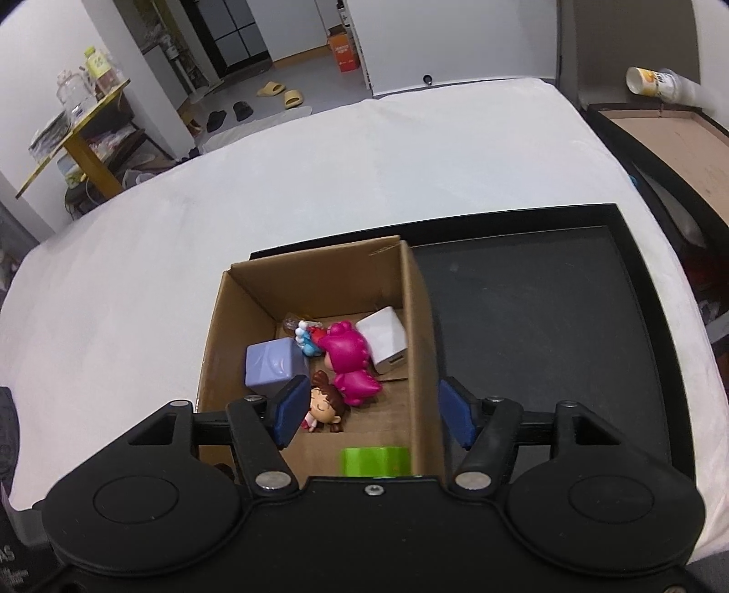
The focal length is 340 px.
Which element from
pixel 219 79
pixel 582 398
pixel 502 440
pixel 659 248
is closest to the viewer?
pixel 502 440

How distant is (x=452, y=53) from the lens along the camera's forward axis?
109.6 centimetres

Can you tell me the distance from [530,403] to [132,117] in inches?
70.00

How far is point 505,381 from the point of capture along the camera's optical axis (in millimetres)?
249

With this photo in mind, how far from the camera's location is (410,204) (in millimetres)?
374

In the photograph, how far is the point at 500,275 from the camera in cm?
29.3

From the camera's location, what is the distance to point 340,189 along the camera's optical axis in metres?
0.416

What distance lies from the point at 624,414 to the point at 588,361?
56mm

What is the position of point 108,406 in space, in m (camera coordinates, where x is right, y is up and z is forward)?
(-0.350, -0.136, 0.333)

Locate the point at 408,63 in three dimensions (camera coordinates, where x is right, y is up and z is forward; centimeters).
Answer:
(14.1, 98.9, 115.2)

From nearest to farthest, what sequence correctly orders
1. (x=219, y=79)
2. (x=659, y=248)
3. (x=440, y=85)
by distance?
(x=659, y=248)
(x=440, y=85)
(x=219, y=79)

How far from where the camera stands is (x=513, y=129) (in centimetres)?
40.3

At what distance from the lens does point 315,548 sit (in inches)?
1.62

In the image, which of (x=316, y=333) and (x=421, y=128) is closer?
(x=316, y=333)

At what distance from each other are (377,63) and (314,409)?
140.6cm

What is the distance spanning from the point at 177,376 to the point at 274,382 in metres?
0.170

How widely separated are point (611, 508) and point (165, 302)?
0.479 metres

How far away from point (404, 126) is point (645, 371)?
1.454 ft

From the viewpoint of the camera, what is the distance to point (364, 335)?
10.48 inches

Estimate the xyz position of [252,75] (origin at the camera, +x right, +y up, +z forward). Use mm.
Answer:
(-939, 1755, 2079)

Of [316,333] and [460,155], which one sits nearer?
[316,333]

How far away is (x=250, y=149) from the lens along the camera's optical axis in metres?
0.543

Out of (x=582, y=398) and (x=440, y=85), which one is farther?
(x=440, y=85)
